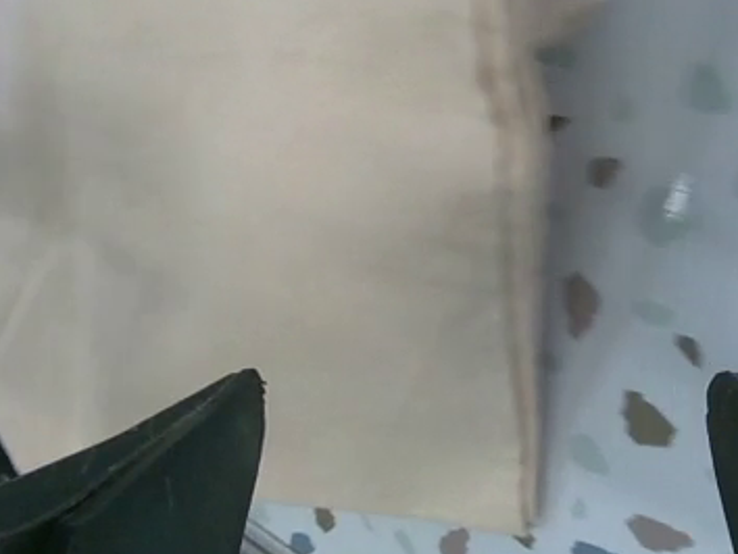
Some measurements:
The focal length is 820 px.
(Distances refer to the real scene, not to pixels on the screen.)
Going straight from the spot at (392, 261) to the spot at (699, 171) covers 8.5 cm.
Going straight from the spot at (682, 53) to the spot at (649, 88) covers 1.3 cm.
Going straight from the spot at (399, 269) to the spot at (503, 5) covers 7.5 cm.
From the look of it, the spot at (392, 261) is 21.1 cm from the camera.
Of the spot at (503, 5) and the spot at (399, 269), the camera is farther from the spot at (399, 269).
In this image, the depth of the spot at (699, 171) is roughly 20.9 cm.
